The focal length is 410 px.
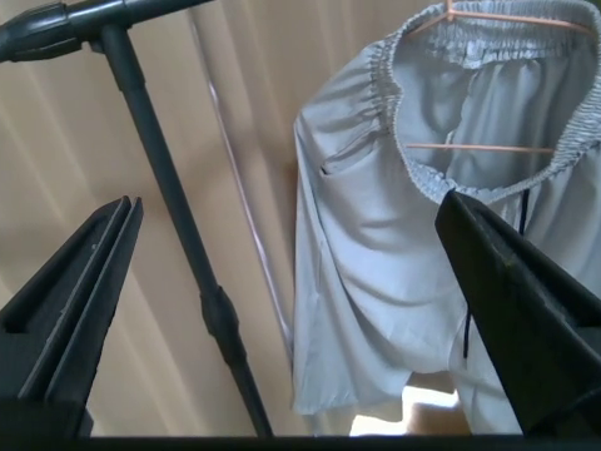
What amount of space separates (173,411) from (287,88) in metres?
0.686

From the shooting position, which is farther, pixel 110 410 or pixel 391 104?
pixel 110 410

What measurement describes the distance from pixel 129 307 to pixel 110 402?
0.222m

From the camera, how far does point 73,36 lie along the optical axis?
0.867 ft

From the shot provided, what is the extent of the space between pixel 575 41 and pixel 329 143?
9.85 inches

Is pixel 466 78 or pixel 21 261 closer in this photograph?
pixel 466 78

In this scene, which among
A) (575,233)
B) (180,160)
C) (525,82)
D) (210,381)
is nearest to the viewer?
(525,82)

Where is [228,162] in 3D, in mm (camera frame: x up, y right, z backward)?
(108, -124, -686)

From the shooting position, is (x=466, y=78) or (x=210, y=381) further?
(x=210, y=381)

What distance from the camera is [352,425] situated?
1.156 m

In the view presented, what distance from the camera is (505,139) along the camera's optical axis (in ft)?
1.496

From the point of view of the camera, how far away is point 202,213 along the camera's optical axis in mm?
697

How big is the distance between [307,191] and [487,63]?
0.854ft

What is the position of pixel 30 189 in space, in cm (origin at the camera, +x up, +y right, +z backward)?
(5.1, -38.2, -53.6)

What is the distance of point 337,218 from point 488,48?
268 mm

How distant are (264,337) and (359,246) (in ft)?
1.353

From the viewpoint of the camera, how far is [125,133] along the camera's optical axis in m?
0.569

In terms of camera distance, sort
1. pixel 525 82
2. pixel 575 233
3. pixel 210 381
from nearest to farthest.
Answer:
pixel 525 82 < pixel 575 233 < pixel 210 381

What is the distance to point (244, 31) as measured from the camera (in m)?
0.603

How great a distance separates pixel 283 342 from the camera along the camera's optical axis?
0.931 m

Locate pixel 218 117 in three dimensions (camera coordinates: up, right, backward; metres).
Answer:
(0.175, -0.133, -0.645)

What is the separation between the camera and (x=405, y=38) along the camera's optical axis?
418 millimetres

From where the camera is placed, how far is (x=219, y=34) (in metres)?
0.591
